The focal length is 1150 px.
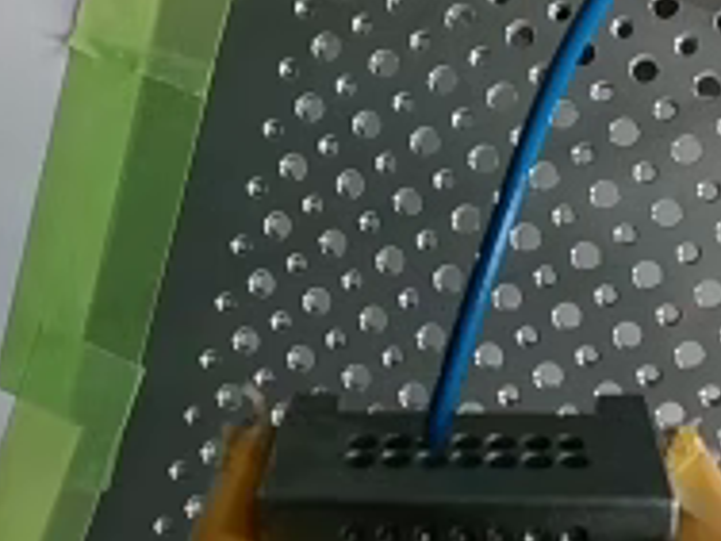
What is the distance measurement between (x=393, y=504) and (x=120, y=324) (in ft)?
0.968

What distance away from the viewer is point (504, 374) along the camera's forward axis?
14.41 inches

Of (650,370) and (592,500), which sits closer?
(592,500)

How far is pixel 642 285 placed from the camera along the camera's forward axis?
35.4 cm

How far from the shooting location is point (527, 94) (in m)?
0.361

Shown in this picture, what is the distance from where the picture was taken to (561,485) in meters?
0.116

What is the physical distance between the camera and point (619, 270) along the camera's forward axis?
35.5 cm

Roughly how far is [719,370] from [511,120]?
0.101 meters

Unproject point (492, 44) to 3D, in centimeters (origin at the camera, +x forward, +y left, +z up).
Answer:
(36.2, -4.2, 7.1)

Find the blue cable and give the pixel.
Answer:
(527, 140)

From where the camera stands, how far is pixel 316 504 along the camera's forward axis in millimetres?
118

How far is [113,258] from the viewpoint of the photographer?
0.399 metres

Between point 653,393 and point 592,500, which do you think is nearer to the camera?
point 592,500

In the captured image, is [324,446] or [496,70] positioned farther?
[496,70]

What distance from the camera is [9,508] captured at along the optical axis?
0.413 m

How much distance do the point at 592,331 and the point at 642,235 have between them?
1.33 inches

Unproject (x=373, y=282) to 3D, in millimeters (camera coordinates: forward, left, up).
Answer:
(376, -4, -4)

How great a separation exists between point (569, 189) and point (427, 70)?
0.194ft
